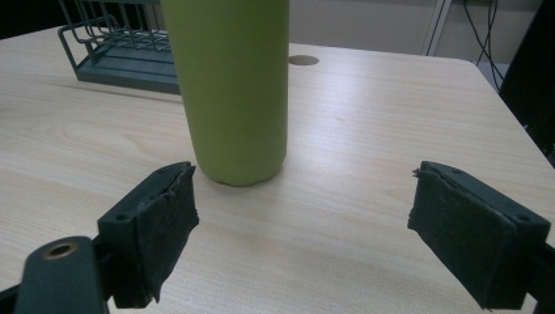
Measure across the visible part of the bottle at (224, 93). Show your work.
Physical size: about 6.8 cm
Edge pixels: (181, 93), (287, 93)
Apparent size = 287 - 181 = 106 px
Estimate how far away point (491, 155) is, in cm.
24.7
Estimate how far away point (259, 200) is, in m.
0.199
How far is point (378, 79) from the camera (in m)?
0.383
